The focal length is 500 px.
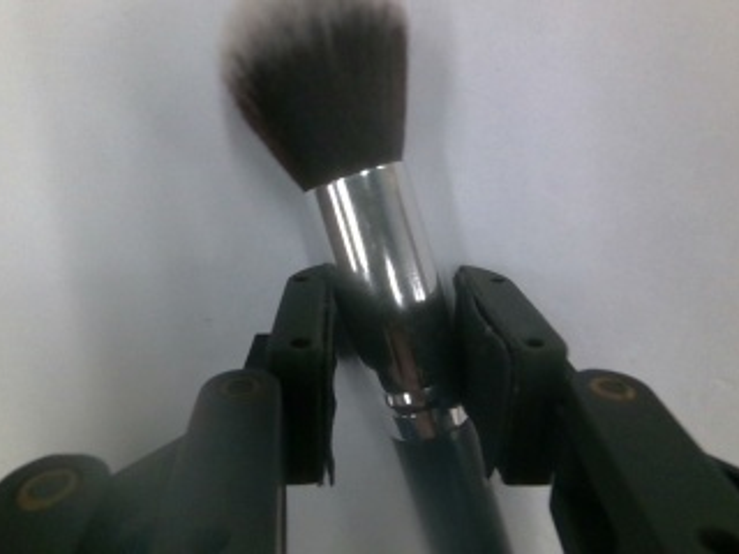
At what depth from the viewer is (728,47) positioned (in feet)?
0.335

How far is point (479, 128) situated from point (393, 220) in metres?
0.035

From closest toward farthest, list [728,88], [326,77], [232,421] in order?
[232,421] < [326,77] < [728,88]

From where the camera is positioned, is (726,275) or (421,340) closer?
(421,340)

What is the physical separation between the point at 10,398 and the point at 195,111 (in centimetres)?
8.0

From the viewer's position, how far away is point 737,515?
0.050m

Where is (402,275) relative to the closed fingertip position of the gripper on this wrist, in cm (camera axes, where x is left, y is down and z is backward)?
(-0.1, -0.7, 2.8)

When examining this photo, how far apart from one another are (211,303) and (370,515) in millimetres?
62

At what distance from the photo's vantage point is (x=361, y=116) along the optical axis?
83 mm

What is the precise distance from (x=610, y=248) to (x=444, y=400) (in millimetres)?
52

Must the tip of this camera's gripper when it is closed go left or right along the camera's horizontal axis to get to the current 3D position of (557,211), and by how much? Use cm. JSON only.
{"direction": "right", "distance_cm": 3.5}

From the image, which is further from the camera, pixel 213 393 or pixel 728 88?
pixel 728 88

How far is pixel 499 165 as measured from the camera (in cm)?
10.6

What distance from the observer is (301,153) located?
0.275 feet

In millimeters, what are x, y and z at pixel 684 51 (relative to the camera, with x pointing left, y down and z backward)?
(-63, -45, -102)

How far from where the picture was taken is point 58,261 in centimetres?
10.9

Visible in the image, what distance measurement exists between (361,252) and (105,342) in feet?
0.224

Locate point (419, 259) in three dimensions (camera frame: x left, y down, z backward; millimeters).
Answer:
(-8, -3, -86)

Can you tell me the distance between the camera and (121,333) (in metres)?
0.112

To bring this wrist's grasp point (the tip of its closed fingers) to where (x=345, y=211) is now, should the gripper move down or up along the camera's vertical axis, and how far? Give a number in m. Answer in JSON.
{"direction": "up", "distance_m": 0.017}

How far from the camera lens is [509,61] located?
103mm

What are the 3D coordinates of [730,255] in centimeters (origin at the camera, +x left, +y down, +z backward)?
(-7.6, -0.5, -10.8)

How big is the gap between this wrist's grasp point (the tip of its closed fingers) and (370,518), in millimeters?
51

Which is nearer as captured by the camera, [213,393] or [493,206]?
[213,393]

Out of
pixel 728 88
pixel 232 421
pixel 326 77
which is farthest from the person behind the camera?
pixel 728 88

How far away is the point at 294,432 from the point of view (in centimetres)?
7.2

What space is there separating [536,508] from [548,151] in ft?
0.240
